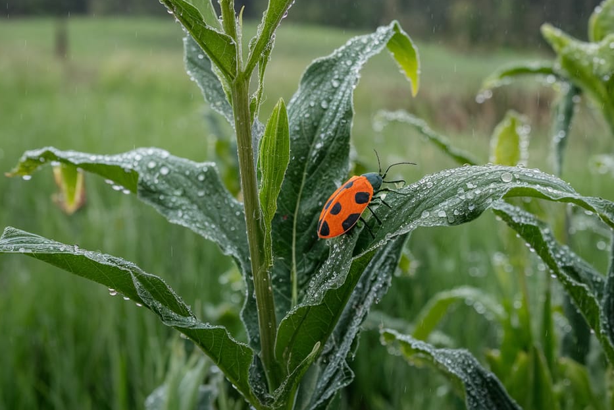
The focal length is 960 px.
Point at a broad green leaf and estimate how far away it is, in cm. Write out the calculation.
Location: (316, 160)
Edge pixels: (279, 314), (352, 39)
Apparent size = sqrt((352 - 279)^2 + (314 - 39)^2) = 285 px
Real size: about 4.6 cm
Depth = focal length * real size / apparent size = 960 * 4.6 / 285 = 15.5 cm
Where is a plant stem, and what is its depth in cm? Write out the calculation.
Location: (255, 231)
Edge pixels: (239, 76), (272, 389)
Apparent size = sqrt((272 - 239)^2 + (389 - 76)^2) = 315 px
Real size: about 4.6 cm
Depth = focal length * real size / apparent size = 960 * 4.6 / 315 = 14.0 cm
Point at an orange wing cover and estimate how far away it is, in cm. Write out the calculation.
Location: (344, 207)
Edge pixels: (320, 238), (366, 180)
Apparent size = sqrt((366 - 320)^2 + (238 - 180)^2) = 74 px
Real size: about 1.1 cm
Depth = focal length * real size / apparent size = 960 * 1.1 / 74 = 14.3 cm
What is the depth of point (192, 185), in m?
0.163
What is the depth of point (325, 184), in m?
0.155
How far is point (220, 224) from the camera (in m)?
0.158
